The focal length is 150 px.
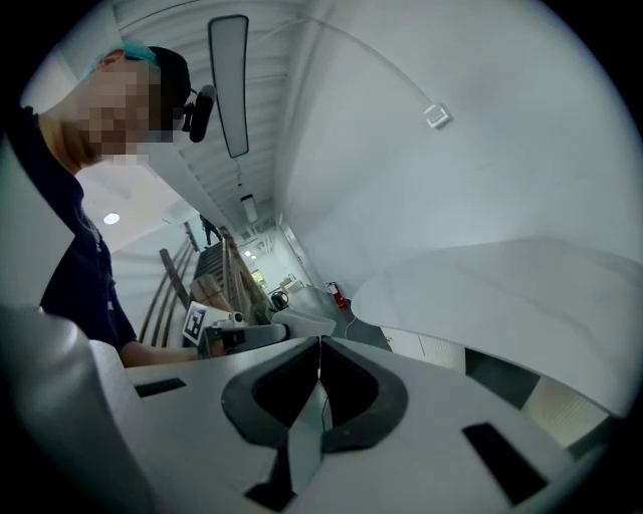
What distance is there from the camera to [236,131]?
89.8cm

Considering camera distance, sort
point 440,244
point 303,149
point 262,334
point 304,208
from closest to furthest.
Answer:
point 262,334
point 440,244
point 303,149
point 304,208

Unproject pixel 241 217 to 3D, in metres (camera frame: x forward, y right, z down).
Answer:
(3.139, -1.796, -0.937)

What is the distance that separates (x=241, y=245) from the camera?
4.169 m

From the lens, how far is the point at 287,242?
4035mm

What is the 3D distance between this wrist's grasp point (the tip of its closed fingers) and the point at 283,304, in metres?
3.811

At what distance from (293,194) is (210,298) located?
5.697 ft

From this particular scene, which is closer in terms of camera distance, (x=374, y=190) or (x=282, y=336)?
(x=282, y=336)

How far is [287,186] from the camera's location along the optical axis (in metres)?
2.105

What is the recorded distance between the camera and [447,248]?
660mm

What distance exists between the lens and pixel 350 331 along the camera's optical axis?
66.49 inches

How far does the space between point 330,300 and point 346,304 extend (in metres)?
0.549

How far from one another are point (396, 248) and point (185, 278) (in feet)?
12.402

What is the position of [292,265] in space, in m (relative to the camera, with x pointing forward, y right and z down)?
(4.224, -0.799, 0.191)

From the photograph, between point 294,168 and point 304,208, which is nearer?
point 294,168

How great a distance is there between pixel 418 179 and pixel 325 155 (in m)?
0.800

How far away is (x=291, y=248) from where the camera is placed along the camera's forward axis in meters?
4.026

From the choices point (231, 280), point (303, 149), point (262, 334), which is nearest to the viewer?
point (262, 334)

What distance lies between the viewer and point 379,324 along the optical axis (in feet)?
1.587

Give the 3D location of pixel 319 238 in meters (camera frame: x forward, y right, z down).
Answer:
(2.108, -0.018, -0.285)

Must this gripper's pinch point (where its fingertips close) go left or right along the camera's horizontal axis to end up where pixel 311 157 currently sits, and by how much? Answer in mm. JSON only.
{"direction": "left", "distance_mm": 80}

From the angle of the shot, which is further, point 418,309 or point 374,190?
point 374,190

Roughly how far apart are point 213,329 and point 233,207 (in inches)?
119.90

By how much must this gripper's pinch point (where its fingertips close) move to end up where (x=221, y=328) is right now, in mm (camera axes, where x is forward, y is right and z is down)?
(104, -156, 62)

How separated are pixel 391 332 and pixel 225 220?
10.808 ft

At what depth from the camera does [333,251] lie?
193.8 centimetres

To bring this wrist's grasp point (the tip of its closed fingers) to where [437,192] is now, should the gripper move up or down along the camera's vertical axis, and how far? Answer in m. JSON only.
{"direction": "up", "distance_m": 0.364}
